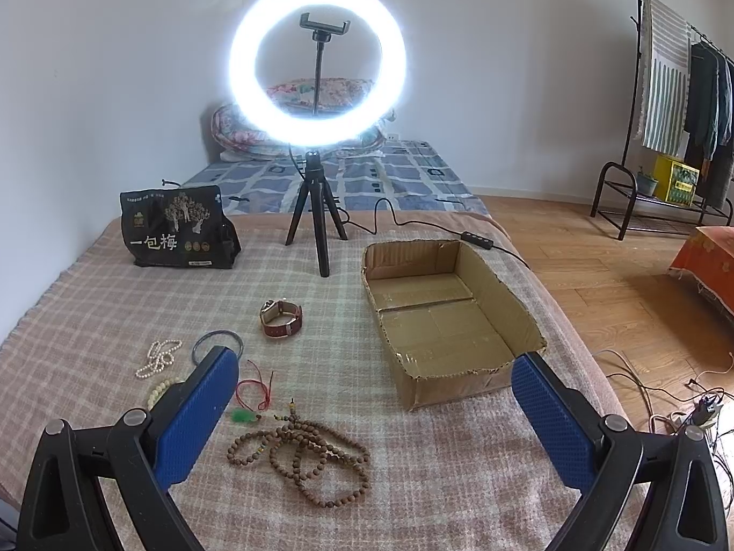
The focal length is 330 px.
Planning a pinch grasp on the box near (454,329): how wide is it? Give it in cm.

The box near (454,329): about 18.3 centimeters.

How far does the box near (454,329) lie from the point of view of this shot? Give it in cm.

Maybe 42.8 centimeters.

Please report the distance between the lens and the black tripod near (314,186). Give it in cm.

54.2 centimeters.

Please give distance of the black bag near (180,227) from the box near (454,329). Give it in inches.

It comes to 19.3 inches.

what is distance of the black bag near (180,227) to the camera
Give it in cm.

The camera is 52.4 centimeters from the black bag near (180,227).

